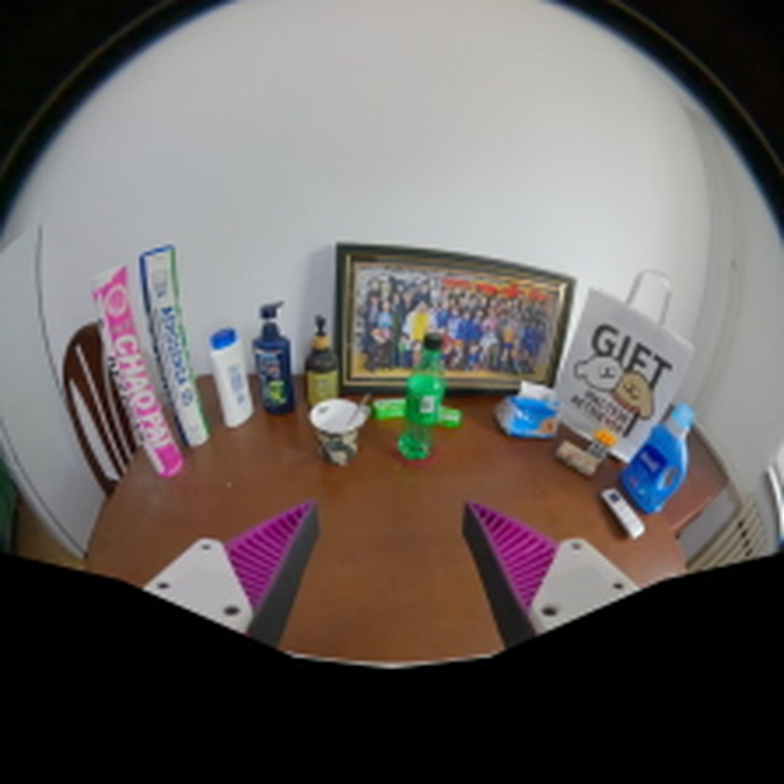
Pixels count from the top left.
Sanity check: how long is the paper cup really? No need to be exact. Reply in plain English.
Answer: Around 5 in, longest side.
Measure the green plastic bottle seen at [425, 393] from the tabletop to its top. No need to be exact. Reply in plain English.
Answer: Its top is 9 in up.
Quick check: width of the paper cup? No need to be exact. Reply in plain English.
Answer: I'd put it at 3 in.
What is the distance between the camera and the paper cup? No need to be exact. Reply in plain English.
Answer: The depth is 22 in.
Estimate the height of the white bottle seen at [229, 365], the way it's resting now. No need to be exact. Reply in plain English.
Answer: It's 8 in tall.
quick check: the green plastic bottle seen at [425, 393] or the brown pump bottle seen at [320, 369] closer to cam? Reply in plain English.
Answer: The nearer one is the green plastic bottle.
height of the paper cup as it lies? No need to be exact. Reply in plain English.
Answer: I'd say 4 in.
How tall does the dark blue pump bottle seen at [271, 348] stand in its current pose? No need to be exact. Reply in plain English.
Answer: I'd say 7 in.
